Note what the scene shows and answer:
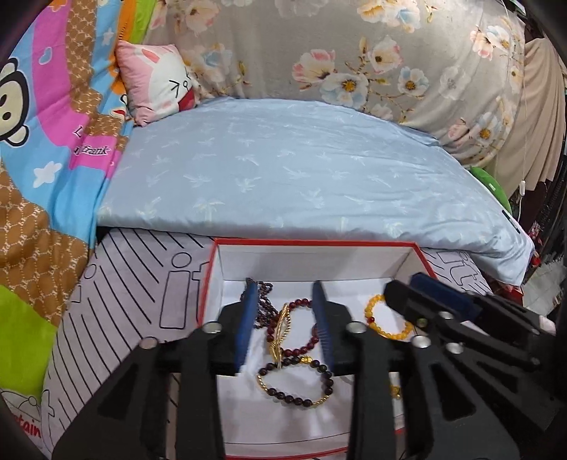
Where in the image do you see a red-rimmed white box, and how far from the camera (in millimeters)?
(319, 252), 218 millimeters

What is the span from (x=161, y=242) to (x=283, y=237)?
0.542ft

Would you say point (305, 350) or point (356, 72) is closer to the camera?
point (305, 350)

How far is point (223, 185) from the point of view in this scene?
1.042 feet

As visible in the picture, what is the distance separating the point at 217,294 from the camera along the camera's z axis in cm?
19.6

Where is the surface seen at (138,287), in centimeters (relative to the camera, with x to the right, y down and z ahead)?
(-16.8, 6.7, 20.5)

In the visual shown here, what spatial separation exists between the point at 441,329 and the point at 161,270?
0.269m

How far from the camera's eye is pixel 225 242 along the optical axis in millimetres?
201

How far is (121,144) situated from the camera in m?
0.382

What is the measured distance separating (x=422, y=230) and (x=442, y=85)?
3.141 feet

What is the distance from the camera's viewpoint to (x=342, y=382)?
0.160 m

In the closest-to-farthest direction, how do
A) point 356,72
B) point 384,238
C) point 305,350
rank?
point 305,350
point 384,238
point 356,72

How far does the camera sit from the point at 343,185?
0.366 metres

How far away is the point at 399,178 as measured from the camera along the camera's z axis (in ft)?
1.464

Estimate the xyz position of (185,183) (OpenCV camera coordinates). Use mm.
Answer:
(-153, -72, 309)

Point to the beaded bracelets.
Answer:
(296,380)

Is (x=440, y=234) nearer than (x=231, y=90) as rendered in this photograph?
Yes

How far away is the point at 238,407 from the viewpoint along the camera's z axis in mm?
135

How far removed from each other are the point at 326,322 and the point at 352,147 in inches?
21.90
